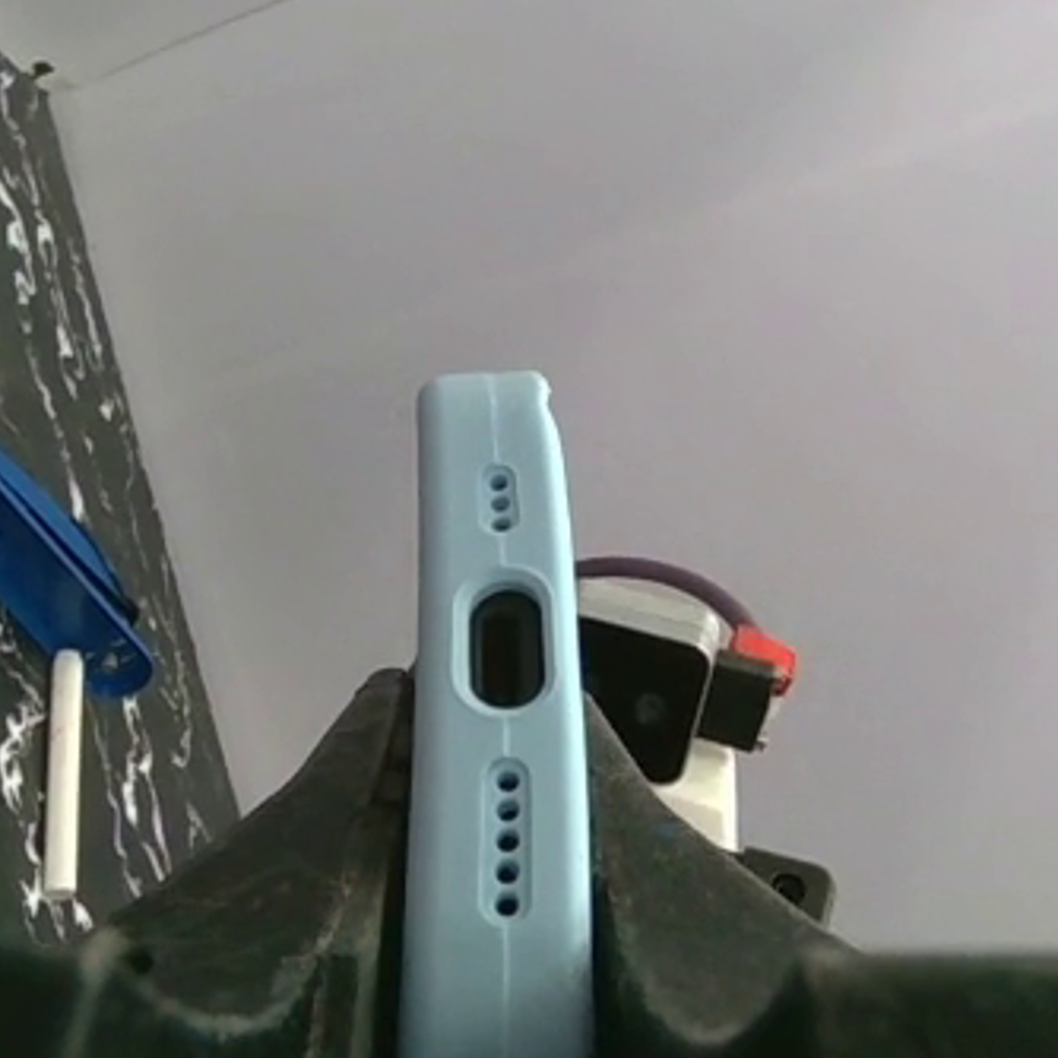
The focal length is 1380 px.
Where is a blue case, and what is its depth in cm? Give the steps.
Position in the image: (30, 552)
Endpoints: (1, 598), (82, 526)
Size in pixels = √((82 − 1)² + (598 − 526)²) = 108 px
Actual size ≈ 5.1 cm
Depth = focal length × actual size ÷ size in pixels = 1380 × 5.1 ÷ 108 = 65.2 cm
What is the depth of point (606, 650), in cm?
34.0
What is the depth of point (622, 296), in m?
0.844
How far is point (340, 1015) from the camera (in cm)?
6.8
